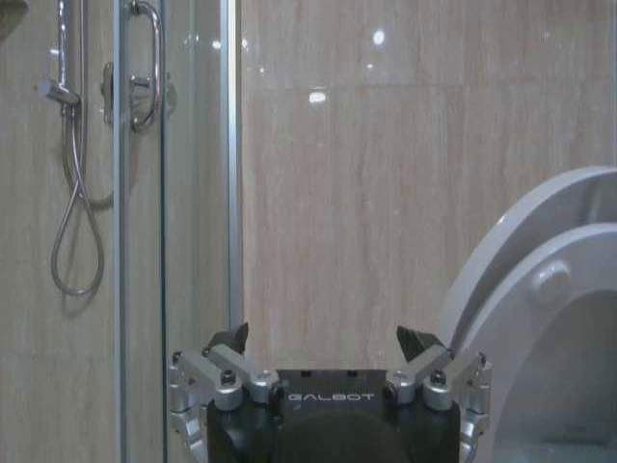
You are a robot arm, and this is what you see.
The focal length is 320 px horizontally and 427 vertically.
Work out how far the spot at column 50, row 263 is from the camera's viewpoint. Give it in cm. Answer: Looking through the camera, the spot at column 50, row 263 is about 99.1 centimetres away.
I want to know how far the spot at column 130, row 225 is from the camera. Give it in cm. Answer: The camera is separated from the spot at column 130, row 225 by 53.4 centimetres.
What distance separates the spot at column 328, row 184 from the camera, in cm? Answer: The spot at column 328, row 184 appears at a camera distance of 94.4 centimetres.
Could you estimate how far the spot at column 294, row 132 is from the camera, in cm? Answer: The spot at column 294, row 132 sits 94.8 centimetres from the camera.
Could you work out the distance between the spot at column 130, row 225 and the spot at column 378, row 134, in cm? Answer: The straight-line distance between the spot at column 130, row 225 and the spot at column 378, row 134 is 67.7 centimetres.
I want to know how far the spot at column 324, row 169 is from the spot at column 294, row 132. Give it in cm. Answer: The Euclidean distance from the spot at column 324, row 169 to the spot at column 294, row 132 measures 12.2 centimetres.
